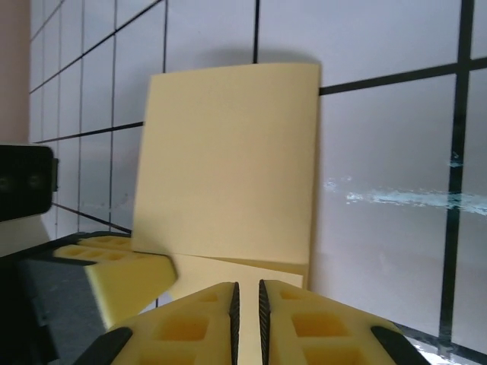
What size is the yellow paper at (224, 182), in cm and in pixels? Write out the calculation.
Actual size ~ 10.0 cm
Edge pixels: (219, 257), (233, 67)
Apparent size = sqrt((233 - 219)**2 + (257 - 67)**2) = 191 px
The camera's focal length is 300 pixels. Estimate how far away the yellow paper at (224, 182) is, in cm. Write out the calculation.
Depth = focal length * actual size / apparent size = 300 * 10.0 / 191 = 15.7 cm
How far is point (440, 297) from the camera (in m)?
0.110
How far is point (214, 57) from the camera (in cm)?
19.8
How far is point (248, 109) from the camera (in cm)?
15.4
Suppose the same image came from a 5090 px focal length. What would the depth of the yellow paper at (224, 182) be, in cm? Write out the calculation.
Depth = focal length * actual size / apparent size = 5090 * 10.0 / 191 = 266.5 cm
